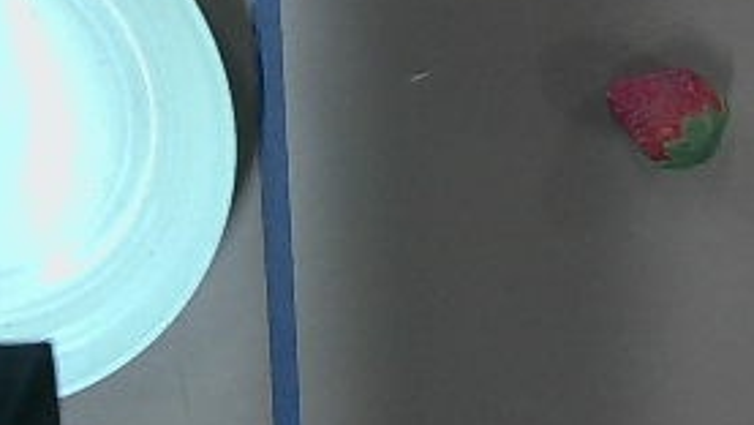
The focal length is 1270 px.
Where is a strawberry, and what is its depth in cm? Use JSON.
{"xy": [670, 110], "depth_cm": 40.5}
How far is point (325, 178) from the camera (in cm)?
43.7
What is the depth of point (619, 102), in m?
0.42
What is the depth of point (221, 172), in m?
0.42
